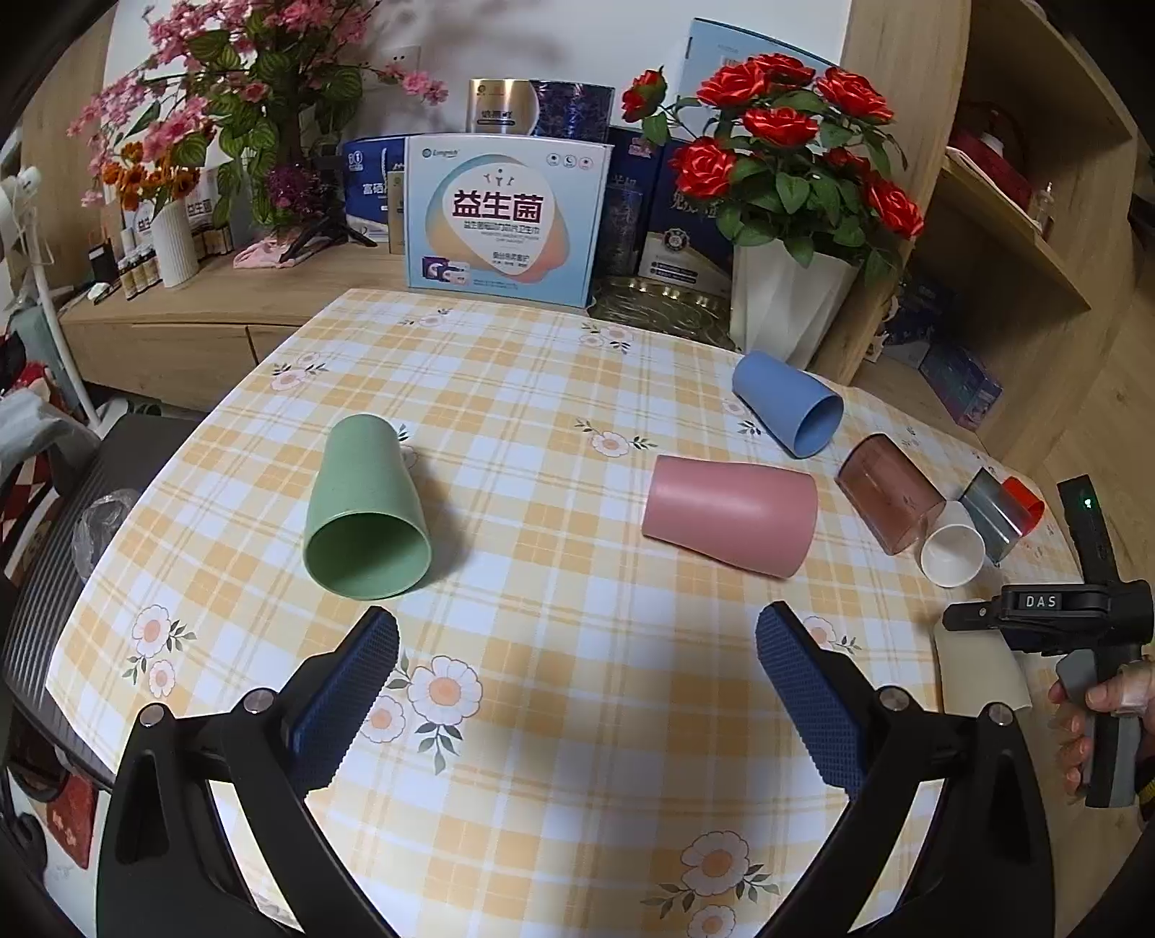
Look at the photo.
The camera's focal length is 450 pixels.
1. What's the actual width across the pink cup located at (748, 516)? A rough figure will do. Answer in a sentence.
The physical width of the pink cup located at (748, 516) comes out to 62 millimetres.
2. Tell me how far into the scene the white cup located at (952, 552) sits, measured from the camera. A rough figure will do. Answer in a sentence.
In camera coordinates, the white cup located at (952, 552) has a depth of 290 millimetres.
